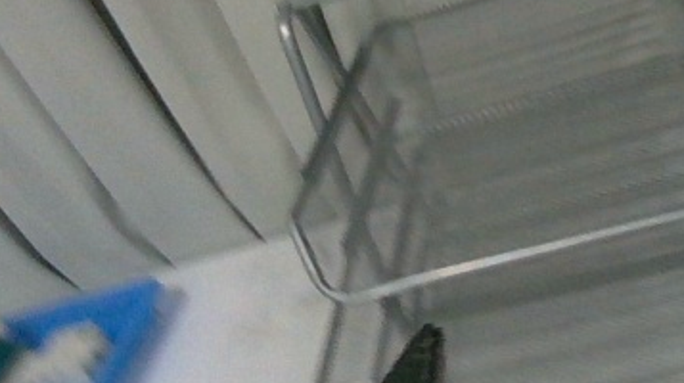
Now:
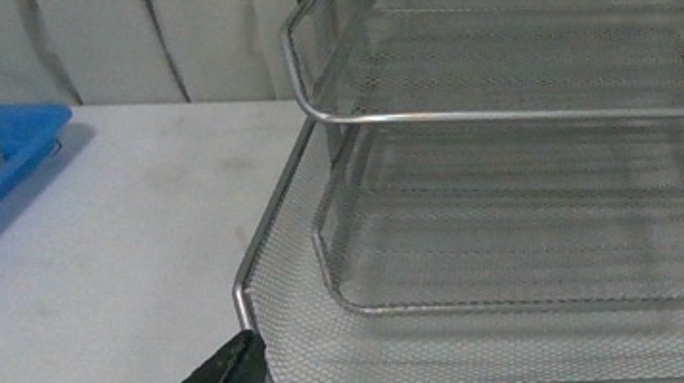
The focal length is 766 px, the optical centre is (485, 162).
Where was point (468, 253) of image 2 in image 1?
[536, 354]
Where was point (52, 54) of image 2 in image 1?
[132, 231]
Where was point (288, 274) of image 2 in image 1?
out of view
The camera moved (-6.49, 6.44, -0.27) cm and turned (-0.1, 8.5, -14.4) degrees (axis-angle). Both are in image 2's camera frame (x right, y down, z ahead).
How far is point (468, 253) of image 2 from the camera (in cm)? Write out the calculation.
Same point in image 1: (536, 354)
Lens distortion: small
Without the rotation = (536, 354) rotated by (0.1, -8.5, 14.4) degrees = (374, 346)
Parallax in x = 374 − 468 = -94 px
Pixels from centre = 374 − 485 = -111 px
Depth = (focal length × move right − pixels from centre × move ahead) ÷ parallax = (766 × (-6.49) − (-111) × (-0.27)) ÷ (-94) = (-4971.34 − 29.97) ÷ (-94) = -5001.31 ÷ (-94) = 53.2 cm
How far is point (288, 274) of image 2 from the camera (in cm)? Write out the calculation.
Same point in image 1: out of view, so can't triangulate
Depth by eye ≈ 35.2 cm
